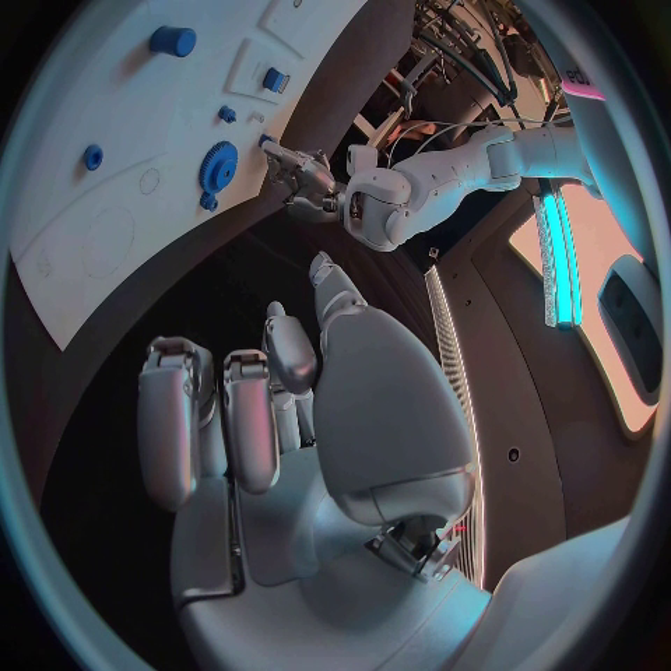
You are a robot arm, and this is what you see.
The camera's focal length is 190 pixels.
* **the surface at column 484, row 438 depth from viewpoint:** 96 cm
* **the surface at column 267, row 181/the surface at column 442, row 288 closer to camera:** the surface at column 267, row 181
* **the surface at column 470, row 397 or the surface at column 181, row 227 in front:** the surface at column 181, row 227
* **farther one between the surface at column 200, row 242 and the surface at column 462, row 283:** the surface at column 462, row 283
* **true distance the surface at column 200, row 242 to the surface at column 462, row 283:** 253 cm
